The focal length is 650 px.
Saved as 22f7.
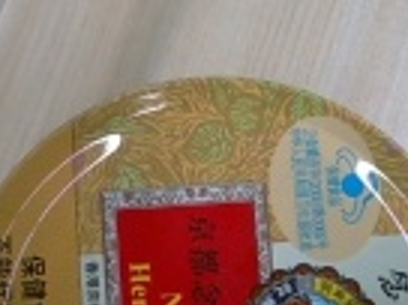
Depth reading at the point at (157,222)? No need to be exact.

Around 0.08 meters.

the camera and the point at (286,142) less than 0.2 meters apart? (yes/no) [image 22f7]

Yes.

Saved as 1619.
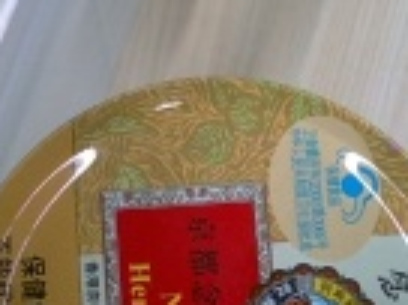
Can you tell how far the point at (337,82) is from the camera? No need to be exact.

Around 0.23 meters.

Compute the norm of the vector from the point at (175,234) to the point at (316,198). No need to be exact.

Around 0.02 meters.

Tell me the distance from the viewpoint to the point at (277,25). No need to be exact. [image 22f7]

Around 0.18 meters.

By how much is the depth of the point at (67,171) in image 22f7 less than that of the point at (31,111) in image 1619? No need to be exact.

0.14 meters.

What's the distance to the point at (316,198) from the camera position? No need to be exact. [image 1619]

Around 0.08 meters.

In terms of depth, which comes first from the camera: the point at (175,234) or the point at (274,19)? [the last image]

The point at (175,234).

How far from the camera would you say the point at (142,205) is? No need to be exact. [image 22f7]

Around 0.08 meters.

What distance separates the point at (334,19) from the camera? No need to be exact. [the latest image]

Around 0.24 meters.

